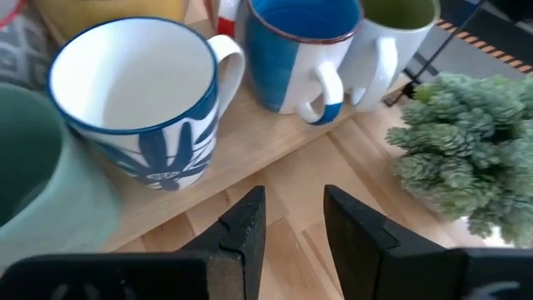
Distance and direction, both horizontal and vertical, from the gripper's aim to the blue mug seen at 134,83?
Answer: 9.6 cm to the left and 3.6 cm up.
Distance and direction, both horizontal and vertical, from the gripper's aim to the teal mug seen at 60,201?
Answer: 10.9 cm to the left and 1.0 cm down.
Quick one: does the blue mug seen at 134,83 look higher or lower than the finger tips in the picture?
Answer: Higher.
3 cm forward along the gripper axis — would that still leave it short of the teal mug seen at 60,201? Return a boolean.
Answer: False
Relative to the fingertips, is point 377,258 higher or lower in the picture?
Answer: Lower.
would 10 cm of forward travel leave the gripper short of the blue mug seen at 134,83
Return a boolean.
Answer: False
